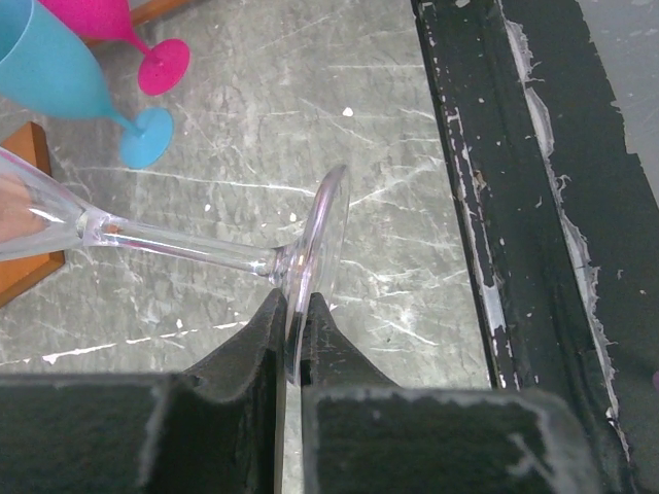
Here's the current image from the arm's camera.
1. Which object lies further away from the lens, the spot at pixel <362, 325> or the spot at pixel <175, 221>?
spot at pixel <175, 221>
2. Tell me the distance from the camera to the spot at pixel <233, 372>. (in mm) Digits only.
83
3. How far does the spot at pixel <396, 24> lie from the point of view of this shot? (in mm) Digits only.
406
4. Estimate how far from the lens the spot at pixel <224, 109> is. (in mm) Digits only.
455
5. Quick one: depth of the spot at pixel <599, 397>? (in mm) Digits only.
268
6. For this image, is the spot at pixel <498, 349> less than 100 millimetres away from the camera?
No
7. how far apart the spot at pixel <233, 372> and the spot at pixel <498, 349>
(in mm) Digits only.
257
